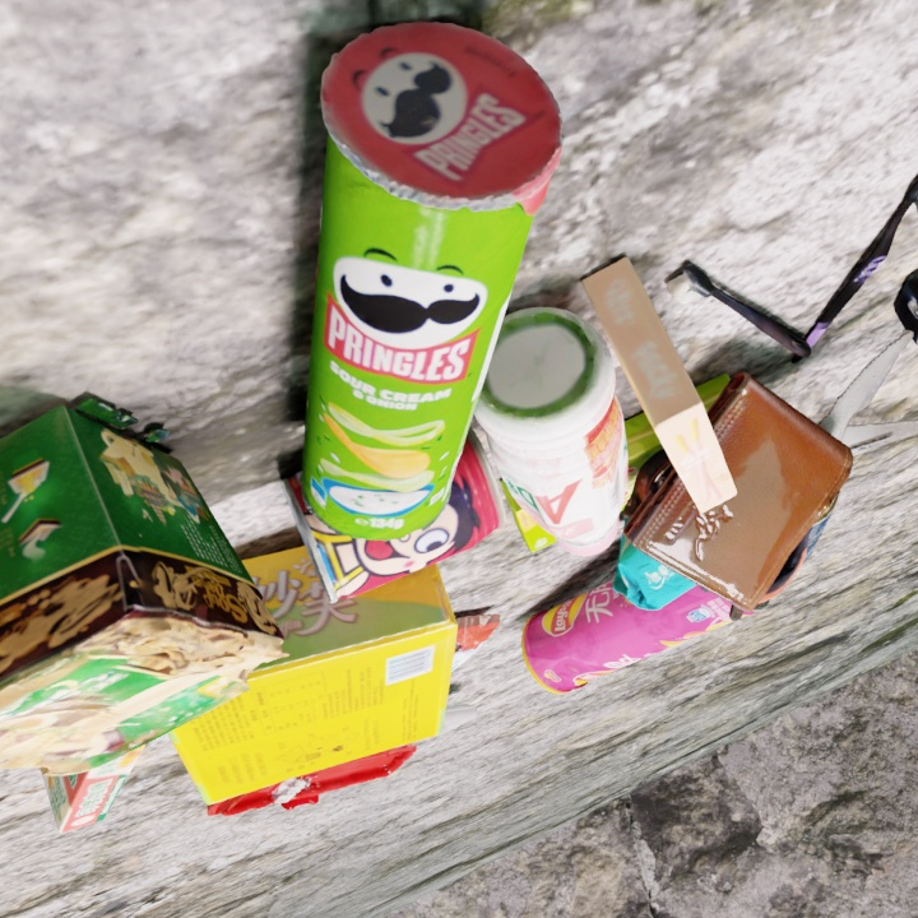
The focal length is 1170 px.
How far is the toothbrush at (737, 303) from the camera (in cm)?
65.0
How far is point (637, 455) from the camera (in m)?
0.73
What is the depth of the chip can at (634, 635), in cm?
91.9
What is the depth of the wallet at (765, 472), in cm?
70.3
